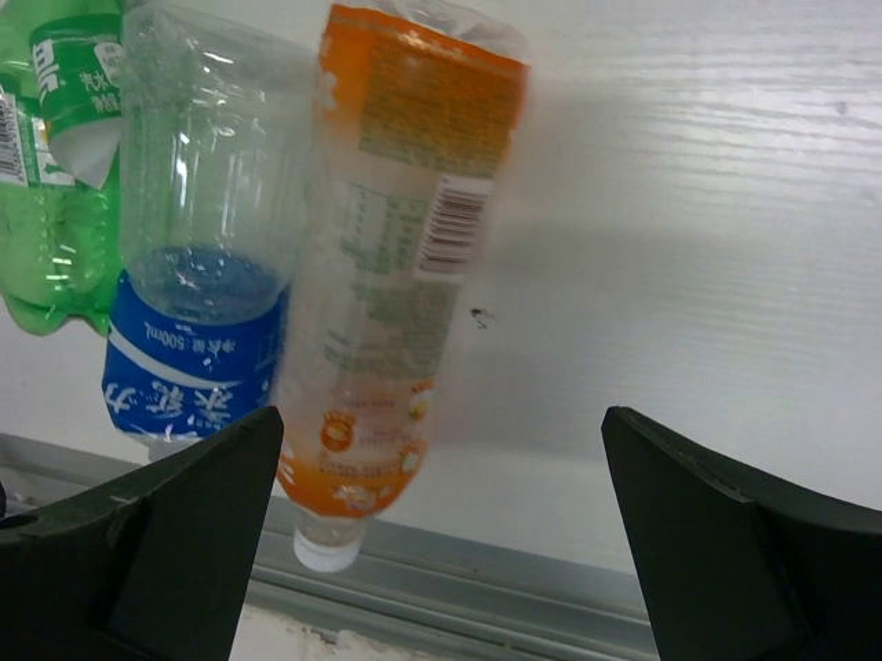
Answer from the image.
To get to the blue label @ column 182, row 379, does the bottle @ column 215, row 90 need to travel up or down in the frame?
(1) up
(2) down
2
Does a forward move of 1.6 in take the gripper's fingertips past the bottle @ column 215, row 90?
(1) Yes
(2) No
2
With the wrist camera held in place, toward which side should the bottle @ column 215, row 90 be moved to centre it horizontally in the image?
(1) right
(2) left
1
